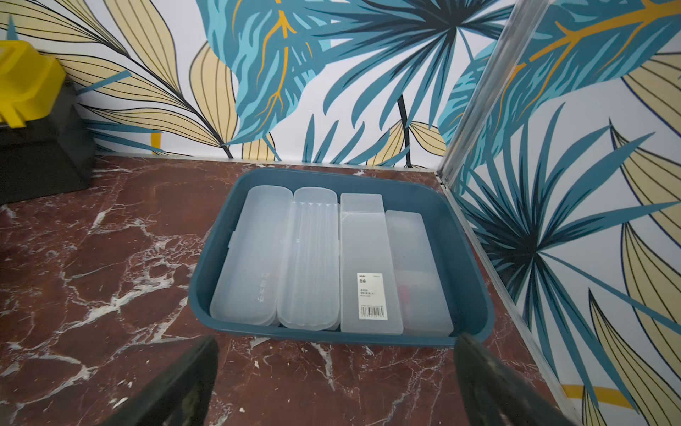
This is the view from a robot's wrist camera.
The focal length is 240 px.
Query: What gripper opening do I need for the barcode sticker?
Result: A grasp on the barcode sticker requires a jaw opening of about 33 millimeters.
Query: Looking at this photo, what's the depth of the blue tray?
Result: As far as I can tell, the blue tray is 335 millimeters from the camera.
